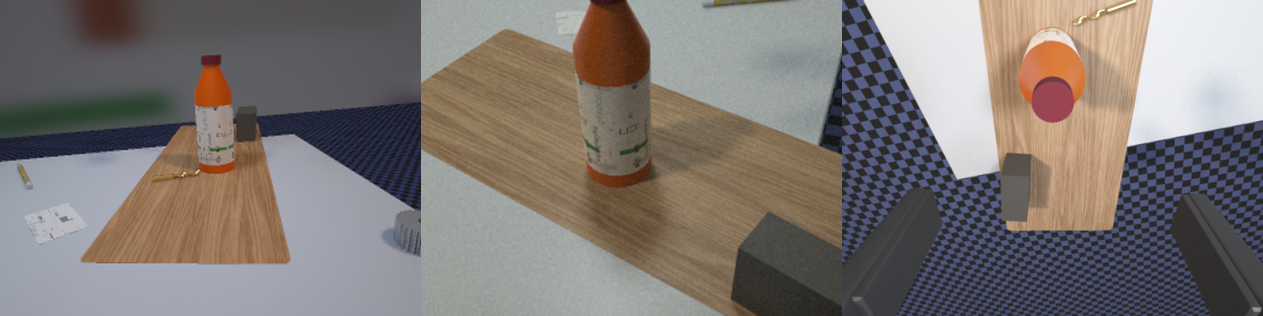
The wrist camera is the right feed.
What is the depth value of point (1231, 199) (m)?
1.629 metres.

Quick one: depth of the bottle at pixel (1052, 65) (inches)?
7.9 inches.

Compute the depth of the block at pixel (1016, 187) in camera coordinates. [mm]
377 millimetres.

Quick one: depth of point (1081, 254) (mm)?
1898 millimetres.

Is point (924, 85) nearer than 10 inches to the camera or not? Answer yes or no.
No.

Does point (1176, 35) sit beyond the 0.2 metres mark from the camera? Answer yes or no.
Yes.

